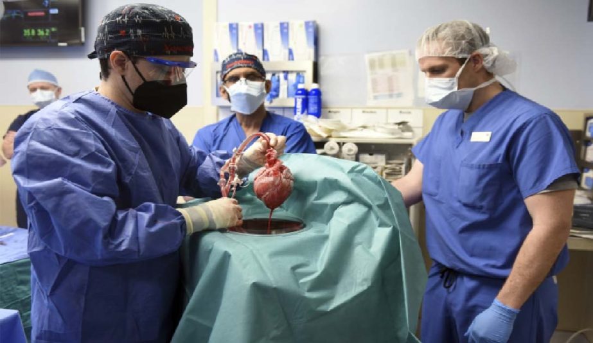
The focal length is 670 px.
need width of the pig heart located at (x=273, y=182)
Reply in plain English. The pig heart located at (x=273, y=182) has a width of 0.09 m.
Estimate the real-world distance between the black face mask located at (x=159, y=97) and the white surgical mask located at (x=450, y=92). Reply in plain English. As the crow flies, the black face mask located at (x=159, y=97) to the white surgical mask located at (x=450, y=92) is 0.88 m.
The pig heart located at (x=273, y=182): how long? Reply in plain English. Judging from the image, the pig heart located at (x=273, y=182) is about 0.14 m long.
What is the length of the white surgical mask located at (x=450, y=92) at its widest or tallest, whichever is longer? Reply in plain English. Lengthwise, the white surgical mask located at (x=450, y=92) comes in at around 0.21 m.
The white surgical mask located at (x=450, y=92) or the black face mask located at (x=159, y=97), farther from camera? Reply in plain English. Looking at the white surgical mask located at (x=450, y=92) and the black face mask located at (x=159, y=97), the one further back is the white surgical mask.
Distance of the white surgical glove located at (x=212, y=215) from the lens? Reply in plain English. The camera is separated from the white surgical glove located at (x=212, y=215) by 1.46 m.
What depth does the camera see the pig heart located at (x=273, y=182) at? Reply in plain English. The pig heart located at (x=273, y=182) has a depth from the camera of 1.53 m.
